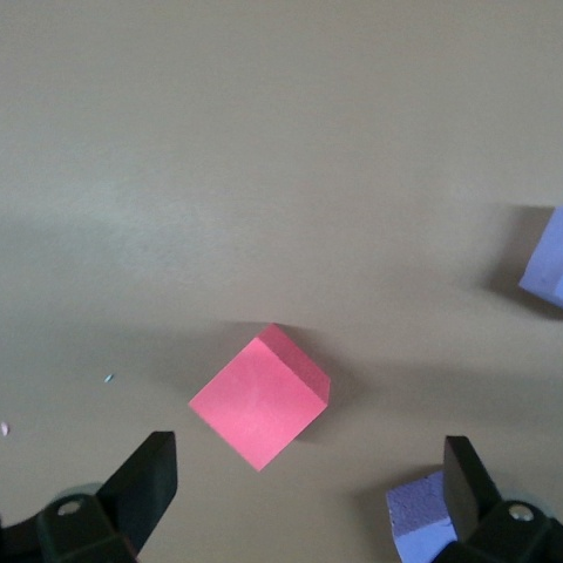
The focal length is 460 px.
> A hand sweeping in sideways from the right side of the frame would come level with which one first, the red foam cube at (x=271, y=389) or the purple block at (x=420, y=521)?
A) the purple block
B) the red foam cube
A) the purple block
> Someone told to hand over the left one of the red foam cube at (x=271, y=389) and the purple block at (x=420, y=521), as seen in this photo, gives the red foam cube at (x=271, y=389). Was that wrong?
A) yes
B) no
B) no
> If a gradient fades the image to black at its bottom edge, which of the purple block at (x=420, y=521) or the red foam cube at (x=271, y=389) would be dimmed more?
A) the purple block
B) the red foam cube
A) the purple block
